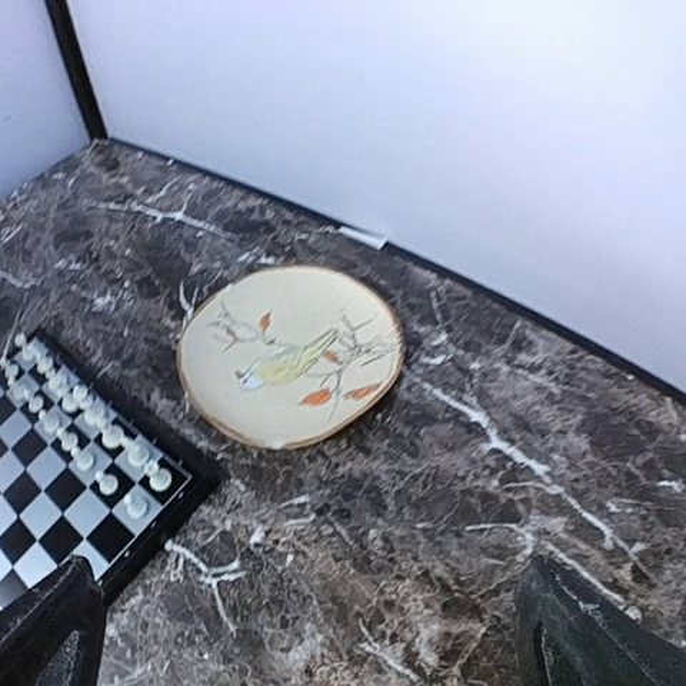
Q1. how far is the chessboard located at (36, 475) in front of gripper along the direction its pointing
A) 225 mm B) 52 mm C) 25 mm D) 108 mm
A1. A)

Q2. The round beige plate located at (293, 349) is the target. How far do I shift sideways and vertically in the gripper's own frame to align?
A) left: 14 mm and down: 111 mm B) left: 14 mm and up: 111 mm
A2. A)

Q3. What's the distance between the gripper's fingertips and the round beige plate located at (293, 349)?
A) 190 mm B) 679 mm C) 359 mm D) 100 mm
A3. C)

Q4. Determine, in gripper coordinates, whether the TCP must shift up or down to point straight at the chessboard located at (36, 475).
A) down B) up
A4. A)

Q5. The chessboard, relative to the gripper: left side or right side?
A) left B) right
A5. A)

